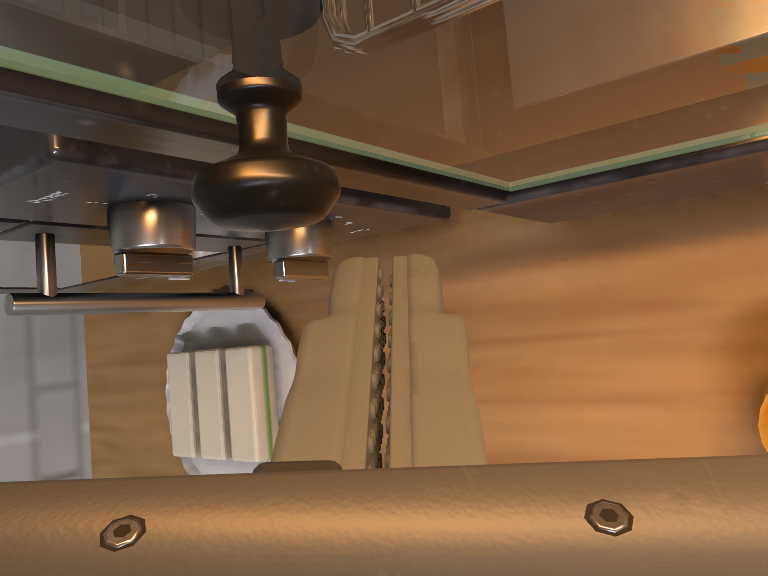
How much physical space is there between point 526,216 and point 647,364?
0.106m

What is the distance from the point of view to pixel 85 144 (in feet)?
0.780

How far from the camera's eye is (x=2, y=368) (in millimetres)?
1103

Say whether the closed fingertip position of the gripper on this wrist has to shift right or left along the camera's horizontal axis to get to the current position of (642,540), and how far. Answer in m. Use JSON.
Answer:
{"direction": "right", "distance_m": 0.024}

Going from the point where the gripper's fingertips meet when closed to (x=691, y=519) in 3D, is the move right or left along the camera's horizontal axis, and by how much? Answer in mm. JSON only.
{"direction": "right", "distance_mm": 30}

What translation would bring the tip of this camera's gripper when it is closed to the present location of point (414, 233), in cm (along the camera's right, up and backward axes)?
(2.0, 3.9, -30.0)

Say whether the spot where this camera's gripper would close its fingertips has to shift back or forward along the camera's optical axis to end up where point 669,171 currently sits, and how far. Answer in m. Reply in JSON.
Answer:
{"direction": "forward", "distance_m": 0.105}

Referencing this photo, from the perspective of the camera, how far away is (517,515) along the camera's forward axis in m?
0.069

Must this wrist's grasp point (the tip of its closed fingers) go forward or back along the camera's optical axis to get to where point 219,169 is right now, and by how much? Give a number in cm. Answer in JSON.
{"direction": "back", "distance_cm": 2.1}

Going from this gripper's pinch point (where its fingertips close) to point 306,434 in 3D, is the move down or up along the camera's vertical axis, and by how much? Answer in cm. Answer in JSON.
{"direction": "down", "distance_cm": 2.1}

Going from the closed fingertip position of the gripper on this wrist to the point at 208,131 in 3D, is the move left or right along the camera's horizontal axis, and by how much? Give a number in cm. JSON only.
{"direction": "left", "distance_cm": 4.7}

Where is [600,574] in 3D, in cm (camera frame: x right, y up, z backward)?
(2.0, -2.7, -6.2)

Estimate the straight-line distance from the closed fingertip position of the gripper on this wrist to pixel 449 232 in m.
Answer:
0.288

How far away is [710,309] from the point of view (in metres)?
0.347

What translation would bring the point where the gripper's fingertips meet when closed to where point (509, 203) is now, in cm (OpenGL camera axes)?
(5.7, 4.0, -14.7)

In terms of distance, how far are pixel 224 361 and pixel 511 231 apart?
265mm

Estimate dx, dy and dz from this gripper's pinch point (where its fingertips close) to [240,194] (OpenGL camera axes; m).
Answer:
(-0.031, 0.021, 0.021)

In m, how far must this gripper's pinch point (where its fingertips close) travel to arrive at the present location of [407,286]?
0.021

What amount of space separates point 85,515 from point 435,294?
0.084m

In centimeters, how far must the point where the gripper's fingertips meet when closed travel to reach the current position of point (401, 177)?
9.0
